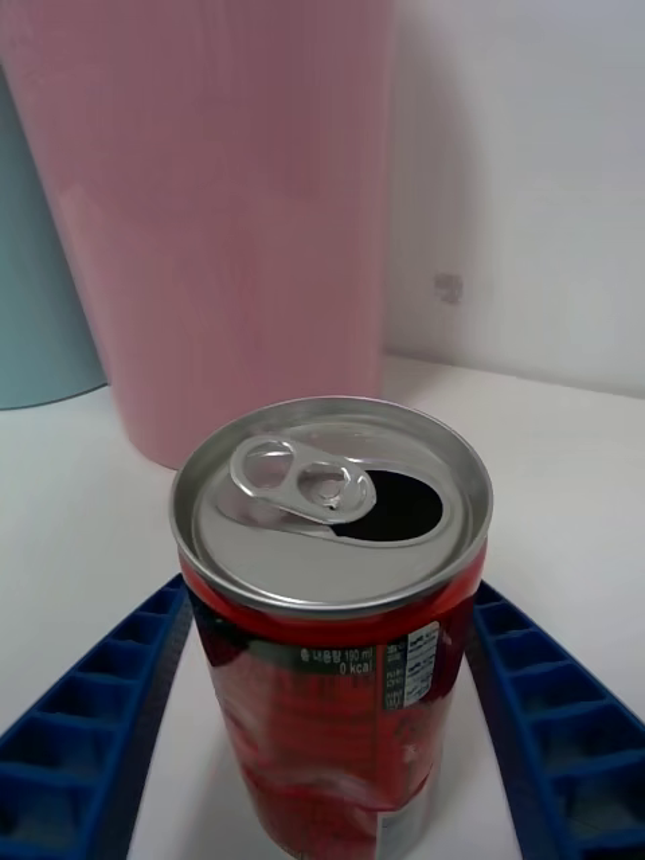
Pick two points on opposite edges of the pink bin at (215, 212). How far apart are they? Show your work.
Actual size ≈ 13.9 cm
Opposite edges: (61, 233), (383, 233)
Apparent size = 383 − 61 = 322 px
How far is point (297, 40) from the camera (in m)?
0.169
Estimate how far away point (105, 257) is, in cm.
20.7
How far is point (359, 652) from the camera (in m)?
0.074
